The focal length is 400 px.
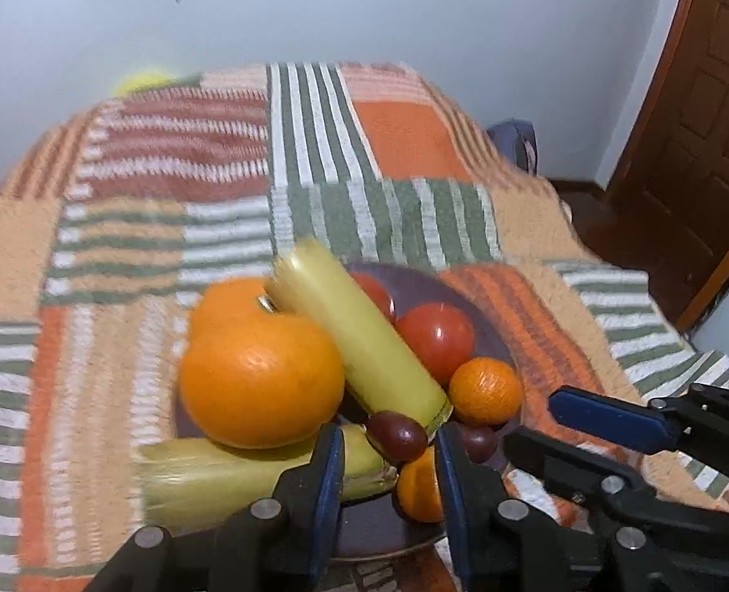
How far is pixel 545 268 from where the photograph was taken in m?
0.316

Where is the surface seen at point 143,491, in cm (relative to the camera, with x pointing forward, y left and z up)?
(11.9, 8.6, -7.1)

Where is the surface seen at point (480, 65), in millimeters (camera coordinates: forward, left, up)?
(1235, -407, 868)

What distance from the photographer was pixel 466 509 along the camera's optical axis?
2.96 inches

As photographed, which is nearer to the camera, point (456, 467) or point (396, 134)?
point (456, 467)

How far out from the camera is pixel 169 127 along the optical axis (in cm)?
34.9

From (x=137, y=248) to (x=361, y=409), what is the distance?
23.5 cm

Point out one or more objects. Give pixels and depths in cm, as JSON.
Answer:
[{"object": "plate", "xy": [494, 345], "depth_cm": 22.7}]

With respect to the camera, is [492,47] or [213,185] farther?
[492,47]

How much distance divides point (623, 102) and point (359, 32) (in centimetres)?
145.7

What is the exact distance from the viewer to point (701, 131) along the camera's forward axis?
1.208 meters

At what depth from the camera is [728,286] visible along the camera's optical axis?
2.706 feet

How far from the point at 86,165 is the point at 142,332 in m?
0.203

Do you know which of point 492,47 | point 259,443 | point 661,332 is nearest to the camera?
point 259,443

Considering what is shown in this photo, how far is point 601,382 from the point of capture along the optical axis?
8.97 inches

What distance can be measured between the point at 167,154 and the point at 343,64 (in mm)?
338

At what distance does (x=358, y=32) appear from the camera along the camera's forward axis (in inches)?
40.56

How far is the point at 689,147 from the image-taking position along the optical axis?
4.254 ft
